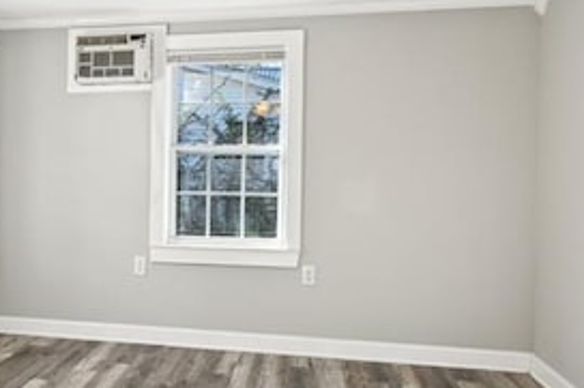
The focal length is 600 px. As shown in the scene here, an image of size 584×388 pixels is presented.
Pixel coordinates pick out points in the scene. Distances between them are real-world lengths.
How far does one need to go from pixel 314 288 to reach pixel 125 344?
1334 mm

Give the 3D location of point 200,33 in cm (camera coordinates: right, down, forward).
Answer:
(-63, -109, 396)

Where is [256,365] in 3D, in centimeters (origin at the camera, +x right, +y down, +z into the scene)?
(-25, 105, 380)

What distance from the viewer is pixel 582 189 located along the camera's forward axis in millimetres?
3372

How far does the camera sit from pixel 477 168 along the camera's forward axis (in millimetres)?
3980

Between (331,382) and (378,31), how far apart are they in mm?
2165

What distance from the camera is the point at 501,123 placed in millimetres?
3963

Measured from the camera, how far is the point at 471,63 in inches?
155

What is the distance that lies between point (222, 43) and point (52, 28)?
122 cm

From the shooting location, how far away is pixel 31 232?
4059 mm

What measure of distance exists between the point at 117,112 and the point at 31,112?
2.12ft

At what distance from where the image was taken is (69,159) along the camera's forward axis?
4.03 meters

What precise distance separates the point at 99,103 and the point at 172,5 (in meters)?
0.86

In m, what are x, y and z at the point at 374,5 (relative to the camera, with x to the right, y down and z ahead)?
(0.49, -1.20, 3.90)

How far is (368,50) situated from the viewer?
396 centimetres

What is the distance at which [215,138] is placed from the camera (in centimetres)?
408

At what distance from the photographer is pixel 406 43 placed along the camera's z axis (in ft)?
12.9

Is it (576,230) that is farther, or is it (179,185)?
(179,185)

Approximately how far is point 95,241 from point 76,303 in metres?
0.47

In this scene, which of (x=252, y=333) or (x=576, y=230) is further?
(x=252, y=333)
